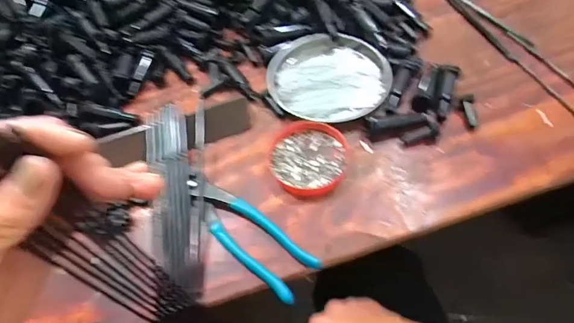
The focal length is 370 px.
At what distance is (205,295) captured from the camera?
1.082 feet

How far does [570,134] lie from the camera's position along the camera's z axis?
0.374 m

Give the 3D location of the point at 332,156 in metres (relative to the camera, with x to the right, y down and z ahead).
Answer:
(0.047, -0.005, 0.385)

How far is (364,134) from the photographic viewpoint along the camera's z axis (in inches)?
15.70

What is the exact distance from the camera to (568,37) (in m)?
0.470

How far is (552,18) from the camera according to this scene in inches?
19.35

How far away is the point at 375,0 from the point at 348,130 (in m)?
0.201

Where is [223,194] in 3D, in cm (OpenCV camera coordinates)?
(-6.2, 3.3, 36.5)

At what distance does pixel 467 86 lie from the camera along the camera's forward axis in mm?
438

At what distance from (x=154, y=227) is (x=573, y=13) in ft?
1.888

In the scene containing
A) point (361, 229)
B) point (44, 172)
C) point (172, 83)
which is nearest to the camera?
point (44, 172)

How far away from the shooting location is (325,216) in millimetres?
359

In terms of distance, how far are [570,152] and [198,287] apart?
38.0cm

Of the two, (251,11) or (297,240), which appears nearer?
(297,240)

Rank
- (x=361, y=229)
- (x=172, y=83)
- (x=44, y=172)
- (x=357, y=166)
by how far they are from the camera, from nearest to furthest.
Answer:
1. (x=44, y=172)
2. (x=361, y=229)
3. (x=357, y=166)
4. (x=172, y=83)

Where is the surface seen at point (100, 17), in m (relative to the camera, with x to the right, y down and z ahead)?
(-0.255, -0.198, 0.511)

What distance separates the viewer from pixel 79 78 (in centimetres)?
44.8

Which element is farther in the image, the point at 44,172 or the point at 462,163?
the point at 462,163

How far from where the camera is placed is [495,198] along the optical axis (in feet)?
1.136

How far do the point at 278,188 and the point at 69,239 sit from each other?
20.3 cm

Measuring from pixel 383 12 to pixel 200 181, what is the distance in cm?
31.3

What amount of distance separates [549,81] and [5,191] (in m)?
0.503
